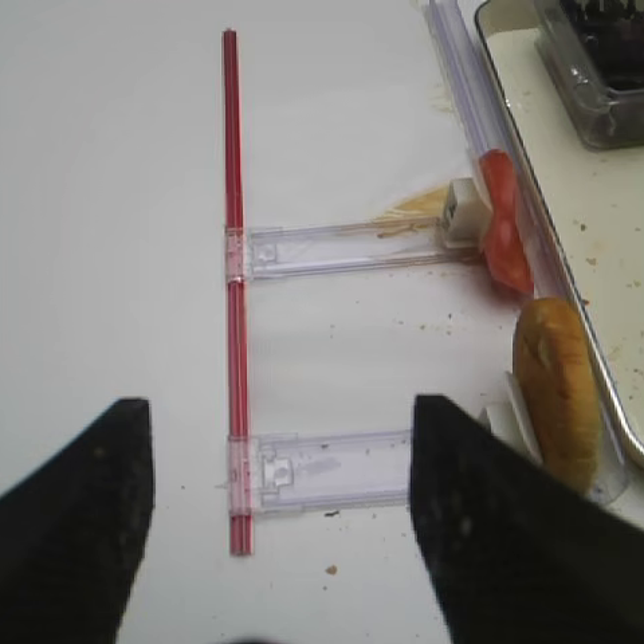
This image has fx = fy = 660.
(1) Left or right: which way must the jaws travel to line up with the tomato slice near (501, 242)?
Solution: Right.
(2) How much farther forward along the gripper's pointing direction is the tomato slice near (501, 242) than the fingertips in metres?
Solution: 0.232 m.
